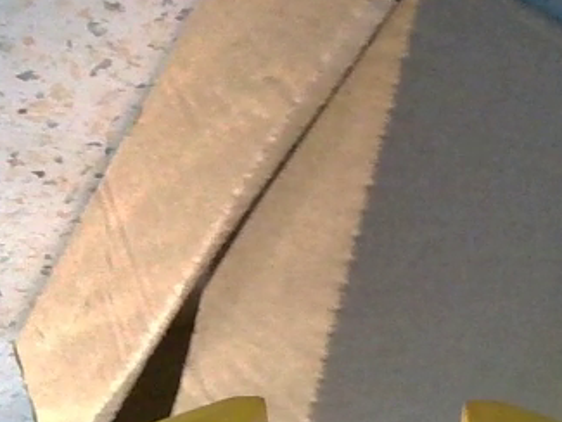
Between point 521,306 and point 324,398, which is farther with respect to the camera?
point 521,306

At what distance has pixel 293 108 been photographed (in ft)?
0.363

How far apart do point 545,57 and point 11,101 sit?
104 millimetres

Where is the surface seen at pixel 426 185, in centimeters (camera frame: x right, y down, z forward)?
(2.5, -0.4, 11.4)

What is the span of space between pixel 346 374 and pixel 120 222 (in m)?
0.065

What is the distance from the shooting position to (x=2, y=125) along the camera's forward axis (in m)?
0.136

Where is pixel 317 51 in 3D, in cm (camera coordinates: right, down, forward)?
(0.6, -2.5, 10.6)

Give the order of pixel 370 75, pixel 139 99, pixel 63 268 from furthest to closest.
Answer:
pixel 63 268, pixel 139 99, pixel 370 75

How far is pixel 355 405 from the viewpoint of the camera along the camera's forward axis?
4.74 inches

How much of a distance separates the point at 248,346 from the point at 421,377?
1.35 inches

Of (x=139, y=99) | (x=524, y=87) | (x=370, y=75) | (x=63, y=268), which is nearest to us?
(x=370, y=75)

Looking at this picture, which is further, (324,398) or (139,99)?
(139,99)

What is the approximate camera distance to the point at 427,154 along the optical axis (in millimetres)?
112

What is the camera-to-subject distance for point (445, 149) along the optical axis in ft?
0.377

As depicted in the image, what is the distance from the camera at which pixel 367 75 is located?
0.341 feet

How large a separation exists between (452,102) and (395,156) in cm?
1.5

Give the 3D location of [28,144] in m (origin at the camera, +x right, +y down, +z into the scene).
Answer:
(-0.051, -0.014, 0.143)

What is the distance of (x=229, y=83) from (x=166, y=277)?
0.040 m

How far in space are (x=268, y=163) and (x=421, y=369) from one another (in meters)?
0.050

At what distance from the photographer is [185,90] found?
13.7 cm

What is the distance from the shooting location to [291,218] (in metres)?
0.119

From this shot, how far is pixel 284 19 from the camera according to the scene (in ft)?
0.377

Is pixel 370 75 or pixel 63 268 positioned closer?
pixel 370 75
